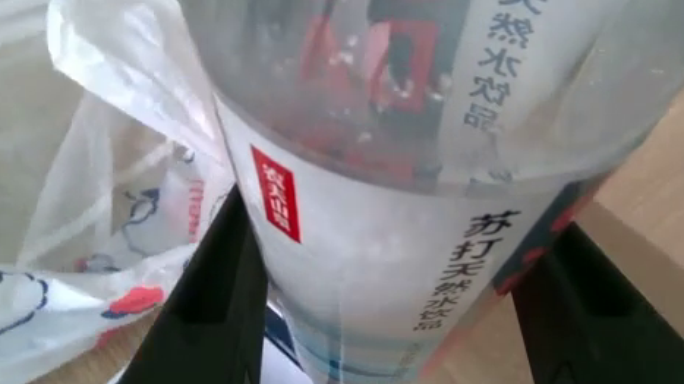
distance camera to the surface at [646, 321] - 7.8 cm
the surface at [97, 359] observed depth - 26.3 cm
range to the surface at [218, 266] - 8.7 cm
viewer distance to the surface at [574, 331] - 8.0 cm
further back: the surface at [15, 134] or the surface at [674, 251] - The surface at [674, 251]
